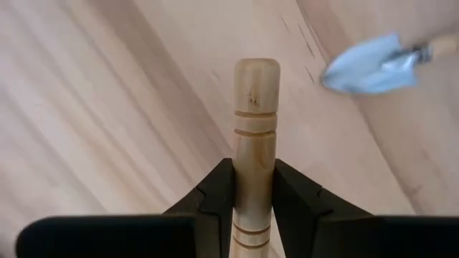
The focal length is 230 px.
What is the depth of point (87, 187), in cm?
22.7
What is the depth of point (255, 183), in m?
0.089
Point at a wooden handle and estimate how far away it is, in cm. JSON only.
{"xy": [257, 76], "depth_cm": 8.2}
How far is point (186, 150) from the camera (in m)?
0.216
